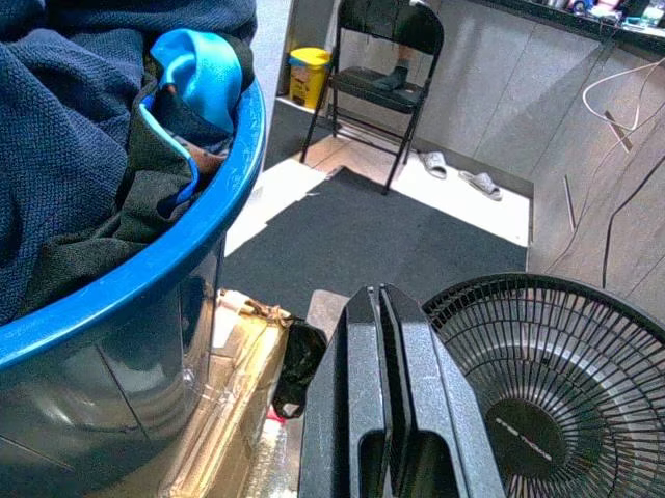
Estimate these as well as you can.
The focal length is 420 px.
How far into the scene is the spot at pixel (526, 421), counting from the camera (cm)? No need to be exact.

Roughly 43 centimeters

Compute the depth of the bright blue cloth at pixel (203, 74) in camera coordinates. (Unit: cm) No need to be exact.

Roughly 20 centimeters

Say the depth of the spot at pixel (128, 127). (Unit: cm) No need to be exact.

Roughly 18 centimeters

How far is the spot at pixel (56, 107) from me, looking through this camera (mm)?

Roughly 131 millimeters

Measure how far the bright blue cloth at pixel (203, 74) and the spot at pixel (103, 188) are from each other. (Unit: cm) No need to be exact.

Roughly 8 centimeters

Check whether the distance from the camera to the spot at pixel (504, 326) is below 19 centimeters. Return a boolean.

False

